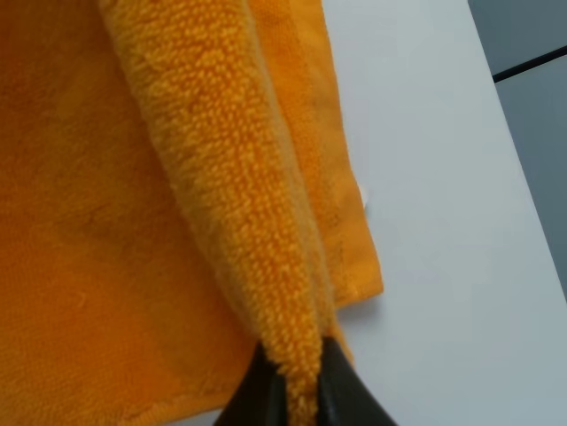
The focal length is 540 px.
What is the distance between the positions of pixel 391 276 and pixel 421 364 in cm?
4.8

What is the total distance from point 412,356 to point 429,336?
14mm

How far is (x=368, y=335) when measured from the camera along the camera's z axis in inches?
10.33

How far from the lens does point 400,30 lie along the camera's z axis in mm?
287

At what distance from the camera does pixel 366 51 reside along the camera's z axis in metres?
0.27

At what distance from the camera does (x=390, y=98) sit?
10.98 inches

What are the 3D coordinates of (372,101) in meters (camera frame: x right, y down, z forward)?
(0.044, -0.057, 0.273)

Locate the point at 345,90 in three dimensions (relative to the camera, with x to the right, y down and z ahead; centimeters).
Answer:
(2.9, -6.0, 26.4)

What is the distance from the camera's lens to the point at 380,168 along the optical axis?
273 millimetres

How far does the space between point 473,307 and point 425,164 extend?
0.08 metres

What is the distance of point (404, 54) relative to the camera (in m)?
0.29

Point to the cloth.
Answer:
(239, 203)

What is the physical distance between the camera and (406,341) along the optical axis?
273 mm

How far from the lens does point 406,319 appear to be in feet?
0.90

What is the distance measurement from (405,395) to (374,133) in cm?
13.1
